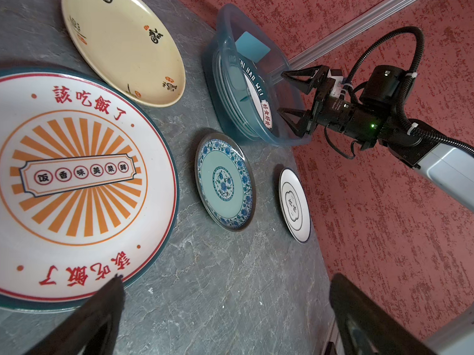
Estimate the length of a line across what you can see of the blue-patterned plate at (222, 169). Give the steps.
Real size ≈ 15.0 cm
Opposite edges: (213, 133), (236, 231)
Apparent size = sqrt((236 - 213)^2 + (231 - 133)^2) = 101 px
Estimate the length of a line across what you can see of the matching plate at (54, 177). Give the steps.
Real size ≈ 17.3 cm
Opposite edges: (54, 70), (54, 310)
Apparent size = 310 - 70 = 240 px
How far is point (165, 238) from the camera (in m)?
0.217
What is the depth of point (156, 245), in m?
0.209
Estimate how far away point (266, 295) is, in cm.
35.9
